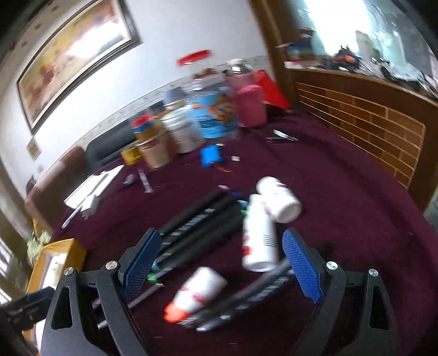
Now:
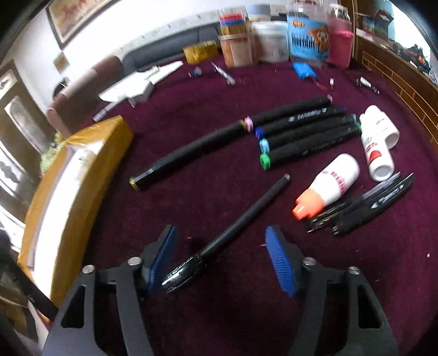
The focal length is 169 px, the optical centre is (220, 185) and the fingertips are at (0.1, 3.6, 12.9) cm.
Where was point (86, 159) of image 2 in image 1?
[57, 269]
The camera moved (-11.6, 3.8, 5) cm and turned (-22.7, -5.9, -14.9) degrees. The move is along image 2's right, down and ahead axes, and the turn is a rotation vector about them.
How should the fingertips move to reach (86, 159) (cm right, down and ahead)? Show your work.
Same point in image 1: (57, 269)
Lens distortion: too large to triangulate
Depth by eye ~ 19.9 cm
Right of the camera ~ -20.7 cm
Down from the camera ~ -4.0 cm
From the fingertips = (right, down, depth) - fingertips = (-20.7, -4.0, 19.9) - (0.1, 3.6, 12.9) = (-20.8, -7.6, 7.0) cm
If I closed now, would that point be between the fingertips? no
